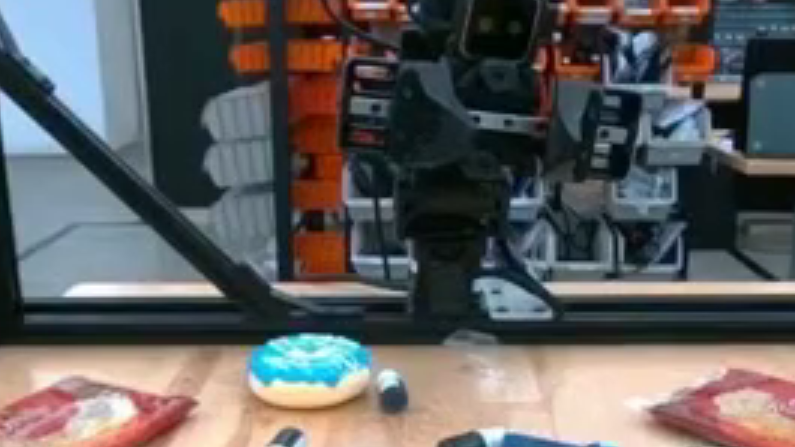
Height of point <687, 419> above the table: 0.0 inches
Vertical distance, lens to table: 10.0 inches
